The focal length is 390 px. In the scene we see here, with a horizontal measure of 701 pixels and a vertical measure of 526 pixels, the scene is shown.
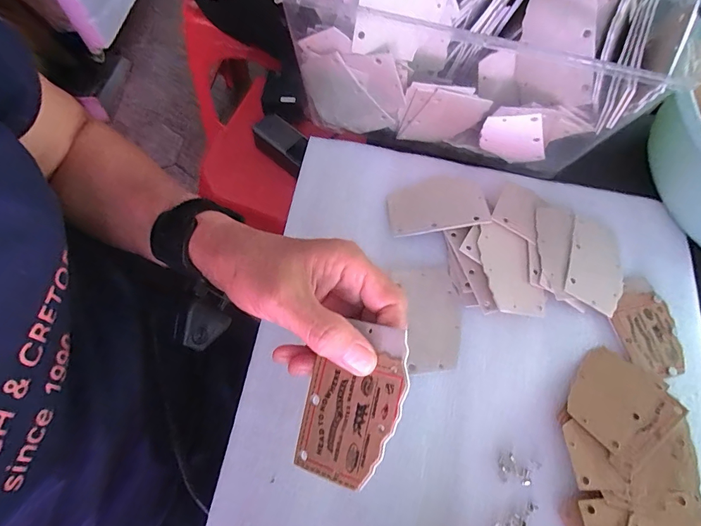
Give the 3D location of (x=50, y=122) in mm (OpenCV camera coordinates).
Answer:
(-223, -105, 302)

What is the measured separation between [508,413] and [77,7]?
1554 mm

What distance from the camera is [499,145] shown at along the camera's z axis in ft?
1.16

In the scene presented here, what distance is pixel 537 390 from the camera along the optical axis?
29.8cm

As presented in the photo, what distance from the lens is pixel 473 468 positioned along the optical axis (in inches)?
10.93

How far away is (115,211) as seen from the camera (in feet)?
0.97

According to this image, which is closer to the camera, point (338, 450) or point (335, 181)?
point (338, 450)

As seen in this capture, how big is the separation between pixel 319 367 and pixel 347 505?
0.377 feet

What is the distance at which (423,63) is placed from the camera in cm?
33.3

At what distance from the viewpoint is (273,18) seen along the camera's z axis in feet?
2.60

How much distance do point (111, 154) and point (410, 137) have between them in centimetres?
25.8

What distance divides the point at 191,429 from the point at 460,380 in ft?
0.82

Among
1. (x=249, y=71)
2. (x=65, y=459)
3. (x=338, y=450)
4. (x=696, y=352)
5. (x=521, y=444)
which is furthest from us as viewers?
(x=249, y=71)

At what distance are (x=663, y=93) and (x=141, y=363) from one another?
17.13 inches

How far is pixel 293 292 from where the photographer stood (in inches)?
8.20

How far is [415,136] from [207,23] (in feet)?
2.42

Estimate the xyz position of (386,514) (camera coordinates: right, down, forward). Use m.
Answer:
(0.026, 0.172, 0.264)

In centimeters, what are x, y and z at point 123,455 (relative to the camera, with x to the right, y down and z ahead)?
(-16.8, 14.3, 29.5)

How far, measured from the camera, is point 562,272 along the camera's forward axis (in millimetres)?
322

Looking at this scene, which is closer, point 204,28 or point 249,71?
point 204,28

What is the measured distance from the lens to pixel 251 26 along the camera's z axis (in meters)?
0.84

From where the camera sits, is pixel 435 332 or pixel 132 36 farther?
pixel 132 36

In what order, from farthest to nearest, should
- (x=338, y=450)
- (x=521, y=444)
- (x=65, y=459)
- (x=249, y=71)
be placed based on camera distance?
(x=249, y=71) > (x=521, y=444) > (x=65, y=459) > (x=338, y=450)
